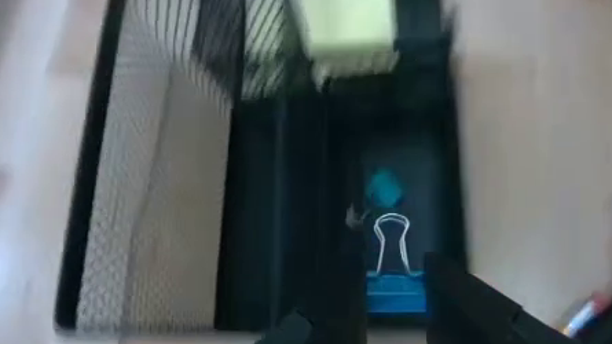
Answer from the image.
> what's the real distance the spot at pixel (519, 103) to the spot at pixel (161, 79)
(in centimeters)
18.0
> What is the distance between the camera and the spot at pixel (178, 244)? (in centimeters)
21.2
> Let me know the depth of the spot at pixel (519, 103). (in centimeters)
20.0
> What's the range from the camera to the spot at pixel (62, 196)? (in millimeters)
236
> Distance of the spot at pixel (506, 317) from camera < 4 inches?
yes
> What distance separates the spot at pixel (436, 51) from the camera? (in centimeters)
21.4
